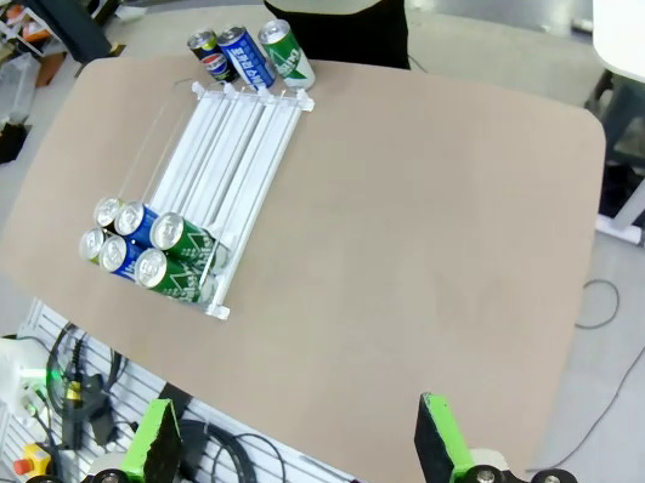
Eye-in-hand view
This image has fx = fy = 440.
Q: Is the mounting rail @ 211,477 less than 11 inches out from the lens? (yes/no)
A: no
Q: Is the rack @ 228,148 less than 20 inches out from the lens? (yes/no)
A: no
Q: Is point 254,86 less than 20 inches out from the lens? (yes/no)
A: no
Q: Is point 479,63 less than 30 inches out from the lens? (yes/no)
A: no
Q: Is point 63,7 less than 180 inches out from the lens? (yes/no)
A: yes
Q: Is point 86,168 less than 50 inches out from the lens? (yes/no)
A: yes
